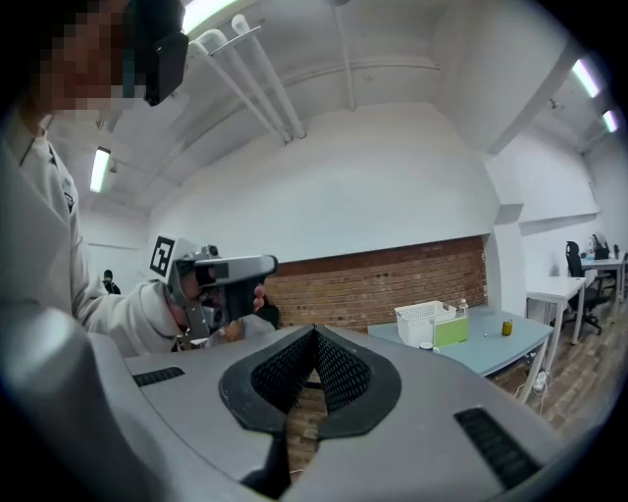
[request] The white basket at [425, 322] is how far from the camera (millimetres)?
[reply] 675 millimetres
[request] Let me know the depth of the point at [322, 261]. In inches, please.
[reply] 52.9 inches
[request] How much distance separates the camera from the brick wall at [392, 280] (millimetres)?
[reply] 1166 millimetres
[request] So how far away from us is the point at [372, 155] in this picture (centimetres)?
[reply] 115.9 centimetres
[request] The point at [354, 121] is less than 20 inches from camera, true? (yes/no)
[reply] no
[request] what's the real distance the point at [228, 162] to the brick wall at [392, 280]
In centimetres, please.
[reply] 241.0 centimetres
